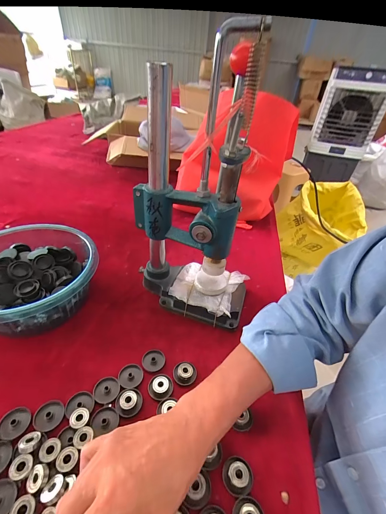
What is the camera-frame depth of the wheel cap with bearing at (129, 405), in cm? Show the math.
Edge pixels: (128, 389), (128, 418)
Real size parallel to the image plane: about 3.7 cm
Size in the image = 418 - 389 = 29 px
Focal length: about 240 px
Distance from the camera = focal length * real size / size in the image = 240 * 3.7 / 29 = 30.6 cm
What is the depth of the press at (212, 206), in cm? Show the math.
Edge pixels: (238, 15), (206, 323)
Real size parallel to the image plane: about 46.5 cm
Size in the image = sqrt((238 - 206)^2 + (323 - 15)^2) = 310 px
Distance from the camera = focal length * real size / size in the image = 240 * 46.5 / 310 = 36.0 cm
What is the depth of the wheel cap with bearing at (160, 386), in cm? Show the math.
Edge pixels: (160, 374), (160, 401)
Real size parallel to the image plane: about 3.7 cm
Size in the image = 401 - 374 = 27 px
Distance from the camera = focal length * real size / size in the image = 240 * 3.7 / 27 = 32.9 cm
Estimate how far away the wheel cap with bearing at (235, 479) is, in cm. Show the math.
Edge pixels: (237, 456), (237, 497)
Real size parallel to the image plane: about 4.5 cm
Size in the image = 497 - 456 = 41 px
Distance from the camera = focal length * real size / size in the image = 240 * 4.5 / 41 = 26.3 cm
